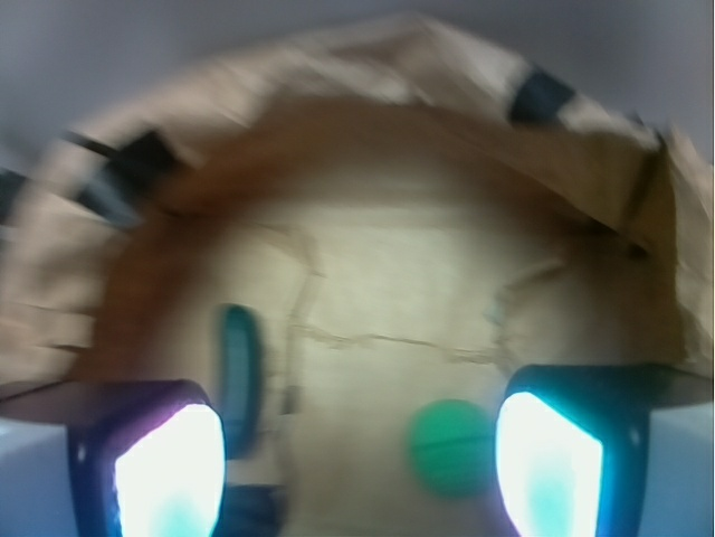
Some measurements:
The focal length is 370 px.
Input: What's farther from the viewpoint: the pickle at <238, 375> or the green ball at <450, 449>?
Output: the pickle
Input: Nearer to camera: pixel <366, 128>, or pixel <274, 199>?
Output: pixel <366, 128>
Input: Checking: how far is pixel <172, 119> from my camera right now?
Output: 12.8 centimetres
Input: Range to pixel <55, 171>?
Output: 12.3 centimetres
